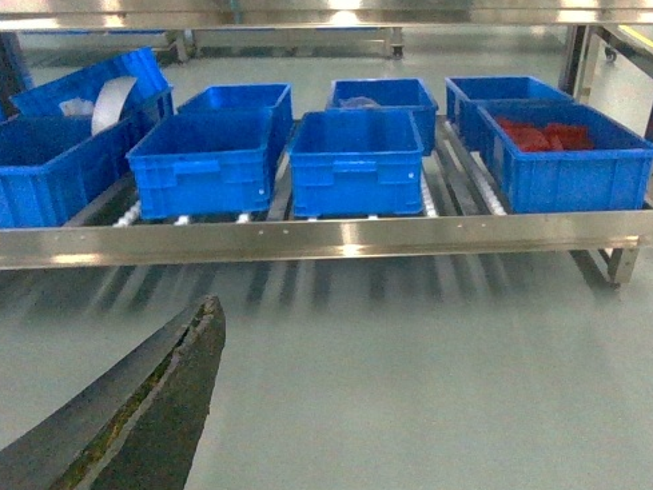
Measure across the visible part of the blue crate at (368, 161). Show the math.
Real size: about 30.2 cm
Opposite edges: (292, 164), (421, 160)
Size in pixels = sqrt((421 - 292)^2 + (164 - 160)^2) = 129 px
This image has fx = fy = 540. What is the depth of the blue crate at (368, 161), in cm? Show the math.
Distance = focal length * real size / size in pixels = 540 * 30.2 / 129 = 126.4 cm
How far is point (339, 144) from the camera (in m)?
1.654
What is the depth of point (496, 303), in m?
1.540
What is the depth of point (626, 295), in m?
1.564
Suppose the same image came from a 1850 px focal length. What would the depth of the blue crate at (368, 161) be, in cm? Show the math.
Distance = focal length * real size / size in pixels = 1850 * 30.2 / 129 = 433.1 cm
